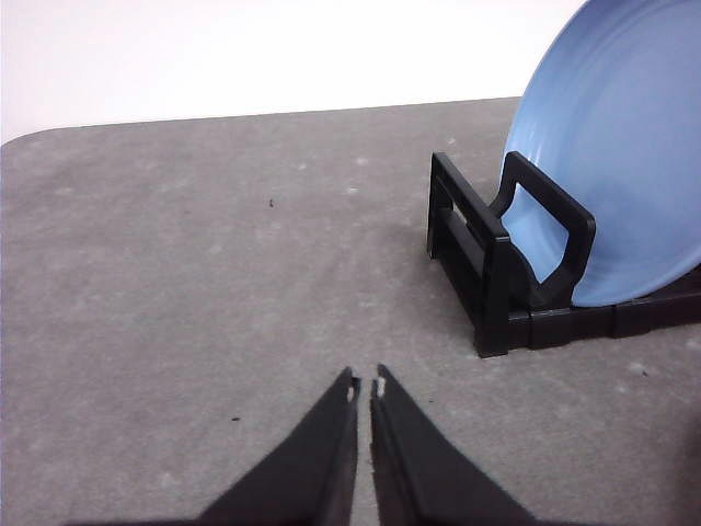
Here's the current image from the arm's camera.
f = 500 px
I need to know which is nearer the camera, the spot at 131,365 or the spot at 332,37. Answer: The spot at 131,365 is closer to the camera.
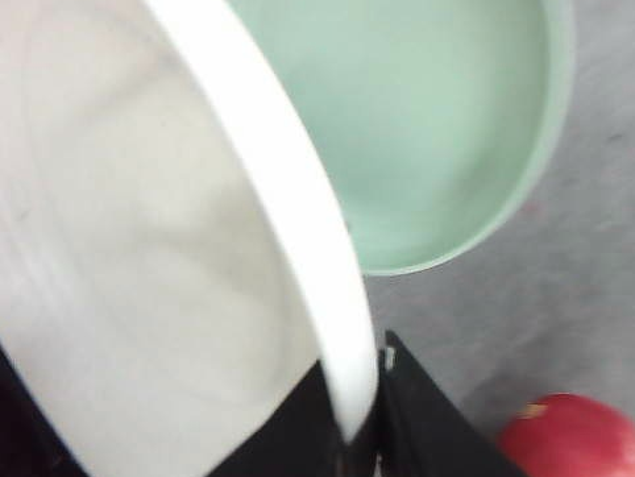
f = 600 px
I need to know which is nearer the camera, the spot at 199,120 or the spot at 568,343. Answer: The spot at 199,120 is closer to the camera.
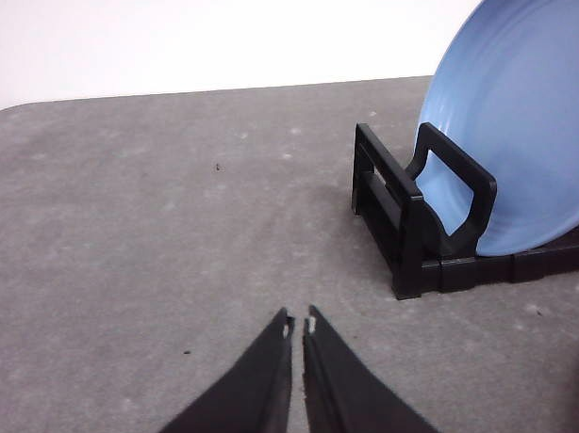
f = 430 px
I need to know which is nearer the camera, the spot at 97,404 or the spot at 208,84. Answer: The spot at 97,404 is closer to the camera.
